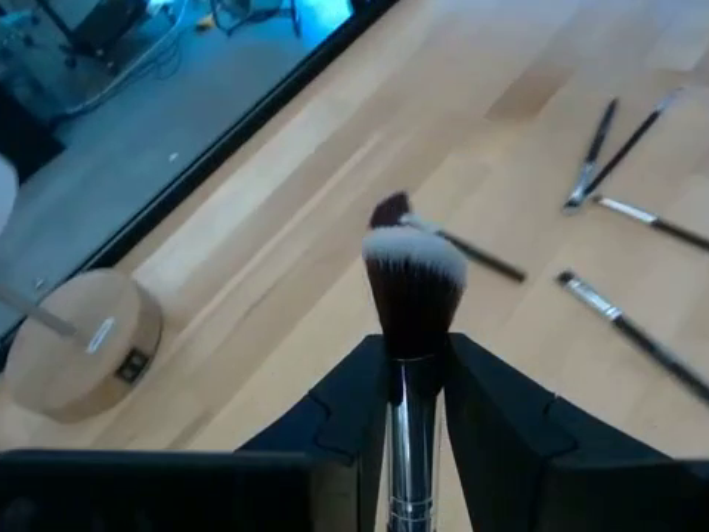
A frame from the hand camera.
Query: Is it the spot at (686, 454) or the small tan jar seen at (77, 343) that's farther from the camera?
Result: the small tan jar seen at (77, 343)
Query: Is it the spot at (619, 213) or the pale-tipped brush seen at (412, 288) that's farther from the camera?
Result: the spot at (619, 213)
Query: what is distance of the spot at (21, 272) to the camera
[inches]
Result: ~82.8 in
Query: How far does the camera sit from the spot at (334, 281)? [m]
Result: ~0.422 m
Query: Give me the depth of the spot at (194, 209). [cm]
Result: ~54.2 cm
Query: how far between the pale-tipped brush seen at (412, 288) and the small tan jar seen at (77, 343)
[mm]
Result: ~431 mm
